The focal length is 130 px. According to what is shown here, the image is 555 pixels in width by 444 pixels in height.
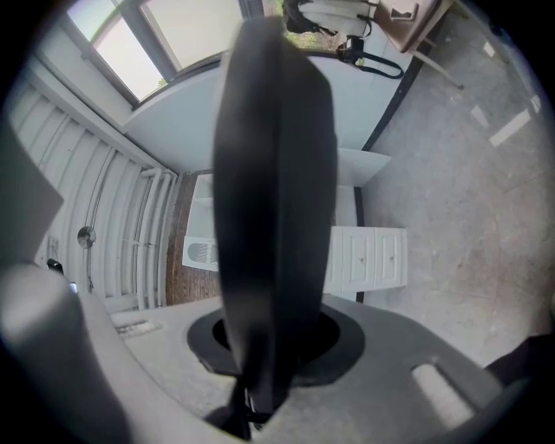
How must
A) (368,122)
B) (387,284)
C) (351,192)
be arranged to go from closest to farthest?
(387,284)
(368,122)
(351,192)

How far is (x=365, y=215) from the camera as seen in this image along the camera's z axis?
1271mm

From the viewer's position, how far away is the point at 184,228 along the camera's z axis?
1.567m

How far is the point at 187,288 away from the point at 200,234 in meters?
0.771

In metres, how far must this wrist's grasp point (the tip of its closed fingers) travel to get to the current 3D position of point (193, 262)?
1.361

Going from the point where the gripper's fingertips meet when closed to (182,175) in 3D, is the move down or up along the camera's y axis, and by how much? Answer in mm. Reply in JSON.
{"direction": "up", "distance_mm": 811}

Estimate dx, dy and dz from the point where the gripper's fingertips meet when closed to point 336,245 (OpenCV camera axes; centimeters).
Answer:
(34.0, 8.0, 60.9)

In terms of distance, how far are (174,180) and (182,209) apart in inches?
17.96

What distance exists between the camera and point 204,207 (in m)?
1.435

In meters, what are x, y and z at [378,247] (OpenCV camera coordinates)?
(0.610, 0.152, 0.687)

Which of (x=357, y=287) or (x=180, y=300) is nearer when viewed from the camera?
(x=357, y=287)

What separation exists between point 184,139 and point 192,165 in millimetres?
521

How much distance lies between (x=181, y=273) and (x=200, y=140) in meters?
1.658

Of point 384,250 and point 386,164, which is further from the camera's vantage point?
point 386,164

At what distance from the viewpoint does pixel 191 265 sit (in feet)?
3.693

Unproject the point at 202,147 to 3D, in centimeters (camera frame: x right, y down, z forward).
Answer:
(-90.9, -89.2, 130.5)

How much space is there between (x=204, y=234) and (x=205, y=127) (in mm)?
1162

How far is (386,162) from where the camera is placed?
87.1cm

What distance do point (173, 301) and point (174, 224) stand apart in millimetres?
1098

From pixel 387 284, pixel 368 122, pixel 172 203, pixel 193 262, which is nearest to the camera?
pixel 387 284

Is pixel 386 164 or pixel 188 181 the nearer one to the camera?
pixel 386 164

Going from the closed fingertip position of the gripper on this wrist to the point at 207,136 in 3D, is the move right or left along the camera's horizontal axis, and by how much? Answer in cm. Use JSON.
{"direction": "left", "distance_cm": 75.3}

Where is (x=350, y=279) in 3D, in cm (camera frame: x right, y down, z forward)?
(41.5, 32.9, 67.1)

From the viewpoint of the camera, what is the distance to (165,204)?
4.872 feet

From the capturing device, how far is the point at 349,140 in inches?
40.78

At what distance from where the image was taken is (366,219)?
49.31 inches

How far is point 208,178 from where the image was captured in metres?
1.381
